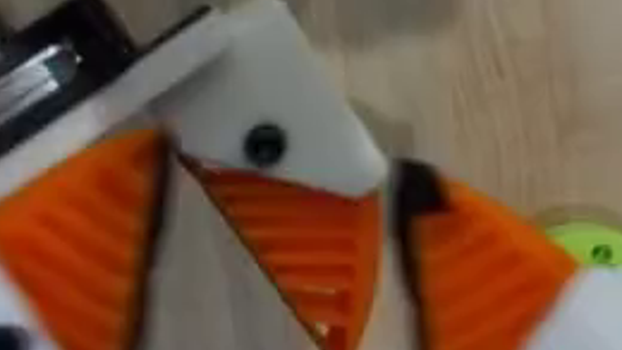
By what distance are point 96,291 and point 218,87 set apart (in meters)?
0.06

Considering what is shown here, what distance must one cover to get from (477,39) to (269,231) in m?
0.20

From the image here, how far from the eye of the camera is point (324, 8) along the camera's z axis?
1.228 ft

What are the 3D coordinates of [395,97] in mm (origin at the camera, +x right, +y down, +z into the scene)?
(37, -34, 387)

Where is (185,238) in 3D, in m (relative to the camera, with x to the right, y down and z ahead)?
(-0.056, 0.028, 0.390)

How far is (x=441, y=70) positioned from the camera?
15.22 inches

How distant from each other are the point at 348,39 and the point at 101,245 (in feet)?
0.77

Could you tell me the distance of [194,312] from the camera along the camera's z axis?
1.308 ft

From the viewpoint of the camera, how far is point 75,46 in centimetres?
18.1

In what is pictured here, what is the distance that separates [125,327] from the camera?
0.478ft

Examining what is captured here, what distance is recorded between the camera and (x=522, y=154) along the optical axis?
0.40m

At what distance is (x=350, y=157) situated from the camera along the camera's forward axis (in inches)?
8.40

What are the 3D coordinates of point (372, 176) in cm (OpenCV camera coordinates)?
(1.5, 0.0, 21.6)

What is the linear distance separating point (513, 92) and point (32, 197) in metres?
0.27

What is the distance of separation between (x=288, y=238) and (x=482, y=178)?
19.5 centimetres

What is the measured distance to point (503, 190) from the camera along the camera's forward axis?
1.317 ft

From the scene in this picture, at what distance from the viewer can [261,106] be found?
0.20 m
